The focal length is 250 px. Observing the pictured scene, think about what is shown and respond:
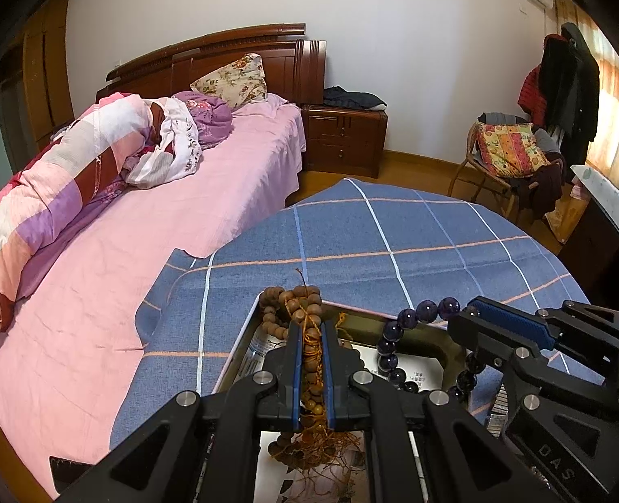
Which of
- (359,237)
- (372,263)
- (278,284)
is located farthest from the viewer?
(359,237)

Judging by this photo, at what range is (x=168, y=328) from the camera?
0.576ft

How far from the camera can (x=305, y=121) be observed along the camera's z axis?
1401 millimetres

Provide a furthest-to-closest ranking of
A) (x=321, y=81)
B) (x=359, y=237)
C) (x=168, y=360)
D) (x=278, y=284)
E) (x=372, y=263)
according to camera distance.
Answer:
(x=321, y=81) → (x=359, y=237) → (x=372, y=263) → (x=278, y=284) → (x=168, y=360)

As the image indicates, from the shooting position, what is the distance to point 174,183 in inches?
26.46

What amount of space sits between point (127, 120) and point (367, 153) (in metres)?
1.358

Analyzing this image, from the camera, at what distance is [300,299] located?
0.457 ft

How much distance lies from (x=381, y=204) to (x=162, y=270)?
1.251 ft

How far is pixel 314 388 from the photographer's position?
10.4cm

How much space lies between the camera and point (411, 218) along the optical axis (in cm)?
29.5

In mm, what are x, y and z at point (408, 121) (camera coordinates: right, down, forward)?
(770, -1034, 1669)

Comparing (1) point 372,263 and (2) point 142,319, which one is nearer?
(1) point 372,263

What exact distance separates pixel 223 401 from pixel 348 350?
5.2cm

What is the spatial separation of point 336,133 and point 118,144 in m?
1.236

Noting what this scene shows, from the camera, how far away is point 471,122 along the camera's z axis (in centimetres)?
155.3

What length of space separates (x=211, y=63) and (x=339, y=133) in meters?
1.024

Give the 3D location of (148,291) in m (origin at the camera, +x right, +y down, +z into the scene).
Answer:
(-0.293, 0.068, 0.381)

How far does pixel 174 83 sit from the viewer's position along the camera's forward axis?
1312mm

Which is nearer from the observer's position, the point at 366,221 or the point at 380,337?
the point at 380,337

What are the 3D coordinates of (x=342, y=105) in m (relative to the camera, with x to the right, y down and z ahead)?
(0.212, -0.942, 1.404)

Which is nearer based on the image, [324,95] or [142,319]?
[142,319]

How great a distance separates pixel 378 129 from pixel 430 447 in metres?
1.610

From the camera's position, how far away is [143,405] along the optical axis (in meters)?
0.126
